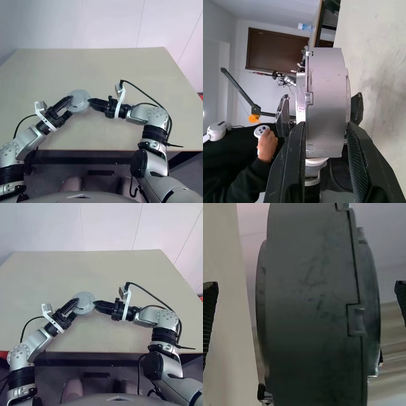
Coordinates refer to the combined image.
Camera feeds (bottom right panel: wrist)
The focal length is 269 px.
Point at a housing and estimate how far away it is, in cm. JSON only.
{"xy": [314, 306], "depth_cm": 8.4}
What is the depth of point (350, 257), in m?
0.091
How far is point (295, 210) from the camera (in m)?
0.102
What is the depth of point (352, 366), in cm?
8.2
